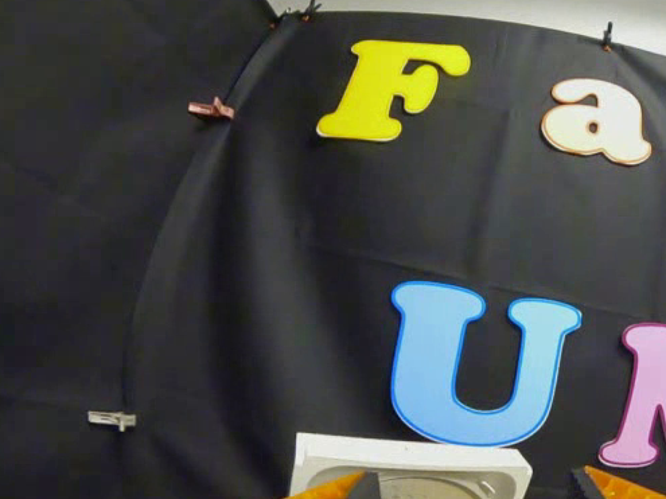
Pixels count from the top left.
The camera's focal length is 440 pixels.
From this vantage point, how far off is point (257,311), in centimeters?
Approximately 77.4 cm.
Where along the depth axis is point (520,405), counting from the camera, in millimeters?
Approximately 600 mm.
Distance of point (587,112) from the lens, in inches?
Approximately 28.3 in.
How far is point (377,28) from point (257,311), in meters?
Approximately 0.784 m.
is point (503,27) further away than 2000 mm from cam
No.
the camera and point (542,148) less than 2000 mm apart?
Yes.
